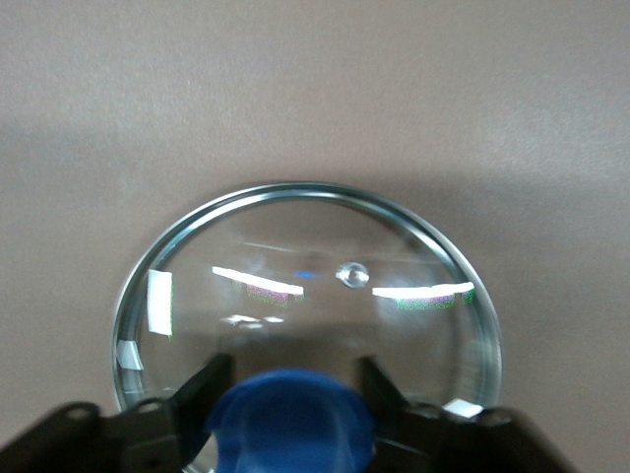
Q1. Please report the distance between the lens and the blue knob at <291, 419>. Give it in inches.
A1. approximately 5 in

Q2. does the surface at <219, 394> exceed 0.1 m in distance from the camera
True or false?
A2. true

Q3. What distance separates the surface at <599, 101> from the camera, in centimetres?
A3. approximately 16 cm

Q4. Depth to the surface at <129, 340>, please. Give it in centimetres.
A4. approximately 17 cm

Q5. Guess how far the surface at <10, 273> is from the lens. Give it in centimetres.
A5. approximately 17 cm

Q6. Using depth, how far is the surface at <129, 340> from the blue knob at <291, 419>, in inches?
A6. approximately 4 in

